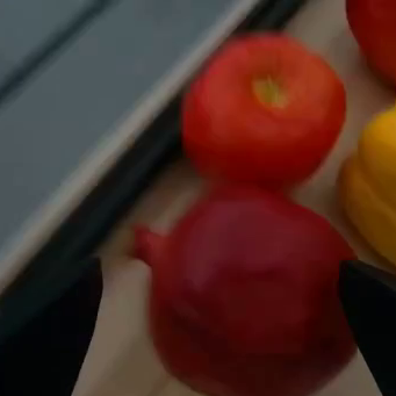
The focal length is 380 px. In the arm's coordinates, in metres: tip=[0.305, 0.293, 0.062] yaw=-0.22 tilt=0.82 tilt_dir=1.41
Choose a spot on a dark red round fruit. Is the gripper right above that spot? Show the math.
Dark red round fruit: pixel (252, 295)
Where the gripper would land: (228, 278)
Error right in the image ≈ 0.006 m
Error up in the image ≈ -0.005 m
Image right, in the arm's axes = (cos(yaw), sin(yaw)) = (cos(-0.22), sin(-0.22)) = (0.976, -0.218)
Image up, in the arm's axes = (-sin(yaw), cos(yaw)) = (0.218, 0.976)
Move = error right × image right + error up × image up = 0.006 × (0.976, -0.218) + (-0.005) × (0.218, 0.976) = (0.005, -0.006) m
Goal = tip + move = (0.305, 0.293) + (0.005, -0.006) = (0.310, 0.287) m
Length of the move = √(0.005² + (-0.006)²) = 0.008 m
Lined up (within 0.02 m)? 0.008 < 0.02, so yes
